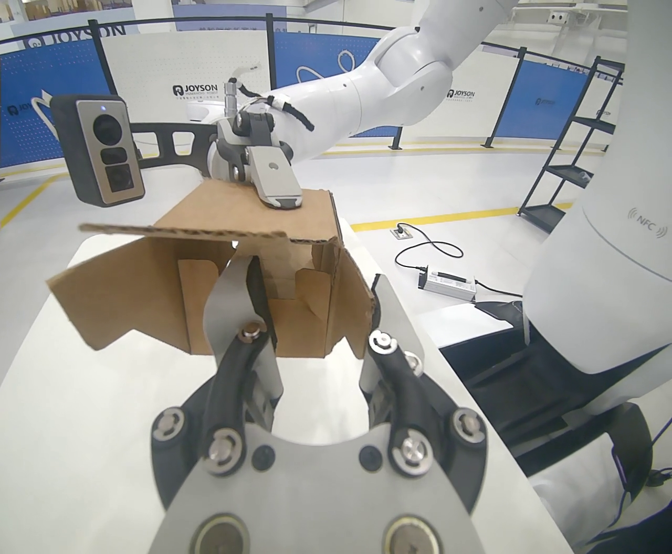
the depth at the power adapter seen at 446,284 in feet? Number only.
Answer: 4.2
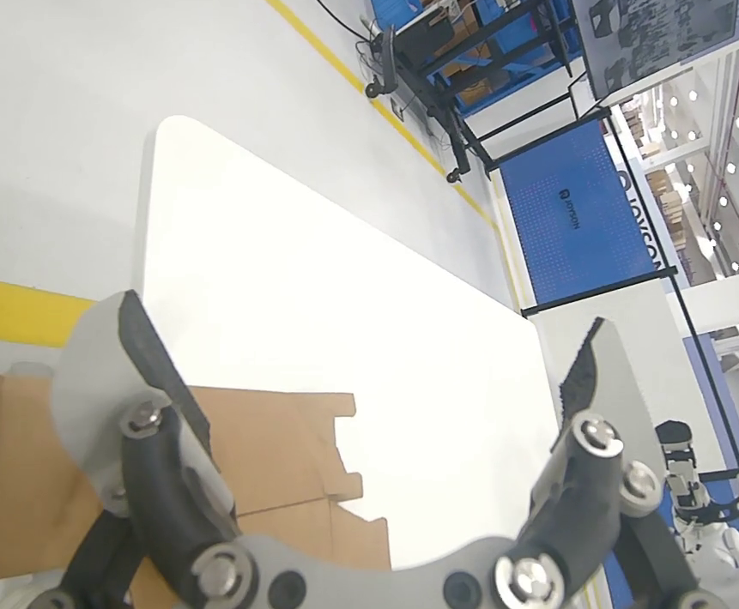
the depth at the surface at 573,496 in feet? Number only.
Answer: 0.2
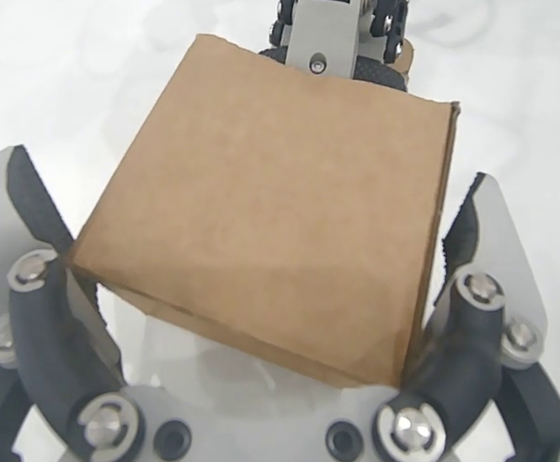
the depth at the carton seen at 273,210 in feet? Number only.
Answer: 0.3
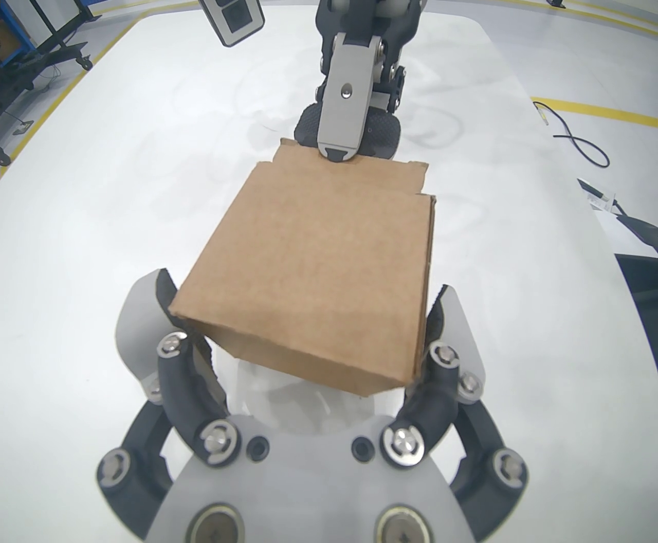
the depth at the whole brown cardboard carton seen at 319,268 in feet? Number only.
Answer: 0.3
